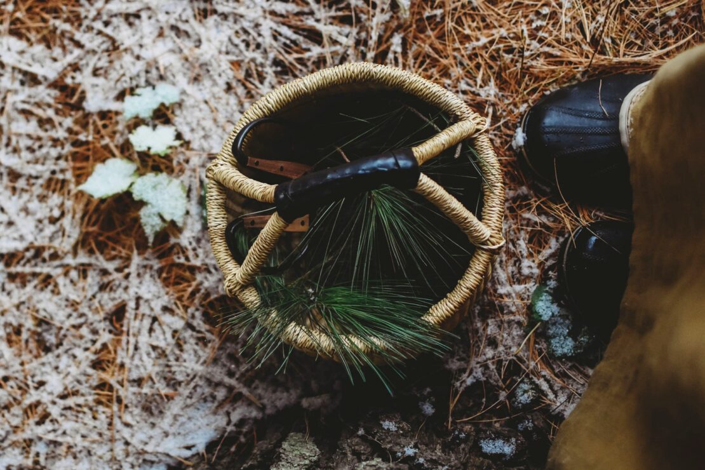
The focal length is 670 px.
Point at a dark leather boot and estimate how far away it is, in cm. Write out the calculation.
Pixel: (581, 140)
Endpoints: (579, 199), (582, 82)
Size in pixels = √((582 - 579)² + (199 - 82)²) = 117 px
Real size ≈ 12.6 cm
Depth = focal length × real size / size in pixels = 670 × 12.6 / 117 = 72.2 cm
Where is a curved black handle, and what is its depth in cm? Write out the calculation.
Pixel: (346, 181)
Endpoints: (274, 201), (415, 162)
Size in pixels = √((415 - 274)² + (201 - 162)²) = 146 px
Real size ≈ 12.2 cm
Depth = focal length × real size / size in pixels = 670 × 12.2 / 146 = 56.0 cm
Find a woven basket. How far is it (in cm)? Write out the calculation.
Pixel: (424, 187)
Endpoints: (209, 213), (500, 174)
Size in pixels = √((500 - 209)² + (213 - 174)²) = 294 px
Real size ≈ 28.9 cm
Depth = focal length × real size / size in pixels = 670 × 28.9 / 294 = 65.9 cm
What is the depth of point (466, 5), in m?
0.770
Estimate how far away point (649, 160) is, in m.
0.611
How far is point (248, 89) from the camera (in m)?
0.791
